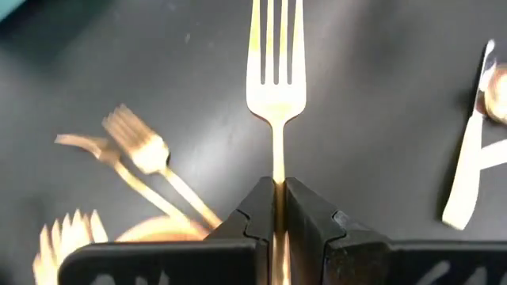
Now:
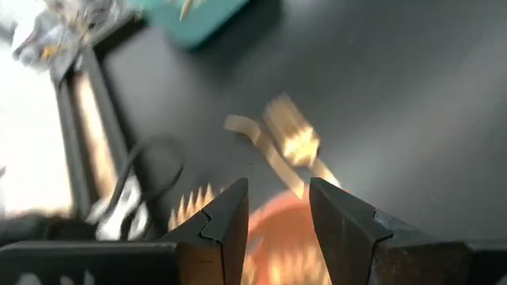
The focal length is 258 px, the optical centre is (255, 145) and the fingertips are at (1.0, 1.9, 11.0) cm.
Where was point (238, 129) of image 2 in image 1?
[74, 143]
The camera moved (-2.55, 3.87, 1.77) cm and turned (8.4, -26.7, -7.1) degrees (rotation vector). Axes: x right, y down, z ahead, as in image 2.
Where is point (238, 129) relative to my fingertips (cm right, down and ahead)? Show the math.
Same point in image 1: (74, 143)
Lens distortion: small
With the camera's turn undone = (74, 143) rotated by (-8.4, 26.7, 7.1) degrees = (216, 167)
Shift in y = 167 - 129 = 38 px
Pixels from centre = 167 - 145 = 22 px
Depth = (focal length * move down - pixels from centre * move ahead) / shift = (258 * 3.87 - 22 * 1.77) / 38 = (998.46 - 38.94) / 38 = 959.52 / 38 = 25.3 cm
Right of the camera = (x - centre x) * depth / focal length = (238 - 255) * 25.3 / 258 = -1.7 cm
Down from the camera = (y - centre y) * depth / focal length = (129 - 145) * 25.3 / 258 = -1.6 cm
From the fingertips = (right, down, depth) - fingertips = (-1.7, -1.6, 25.3) - (1.0, 1.9, 11.0) = (-2.7, -3.5, 14.3) cm
Between the fingers? no
